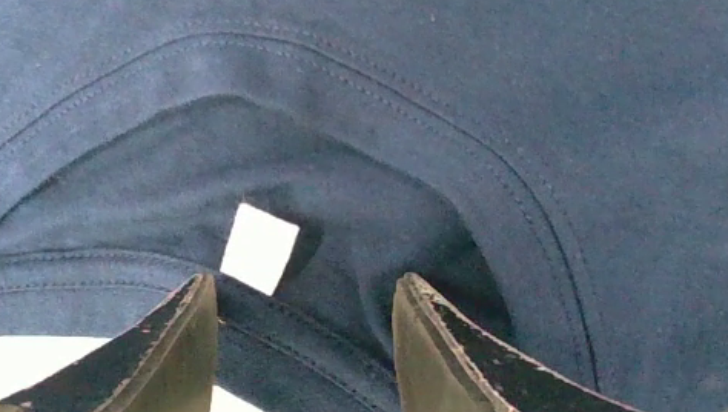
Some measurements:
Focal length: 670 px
Q1. What is the direct line distance between the surface at column 693, row 148 and the surface at column 547, row 46?
A1. 3.5 centimetres

Q2. For this image, is the surface at column 52, row 74 less than 20 centimetres away from the camera? Write 1 for yes and 0 for no.
A2. 1

Q3. Depth to the surface at column 518, row 172, please.
A3. 14.1 centimetres

